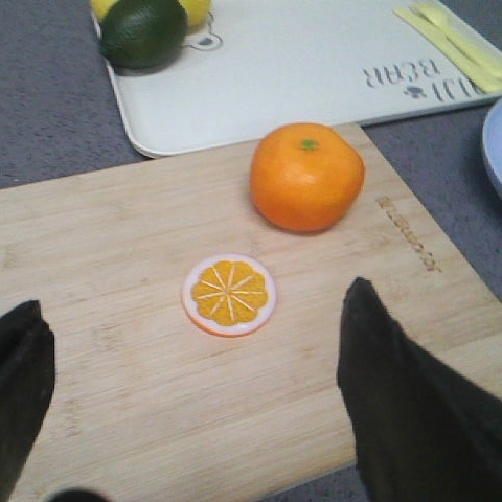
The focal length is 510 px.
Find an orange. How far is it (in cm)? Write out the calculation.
Location: (306, 172)
Endpoints: (250, 176), (364, 176)
Apparent size = 364 - 250 = 114 px
Actual size ≈ 7.2 cm
Distance = focal length · actual size / apparent size = 510 · 7.2 / 114 = 32.2 cm
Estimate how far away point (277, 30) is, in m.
0.541
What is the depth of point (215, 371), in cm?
28.2
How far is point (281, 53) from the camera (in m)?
0.510
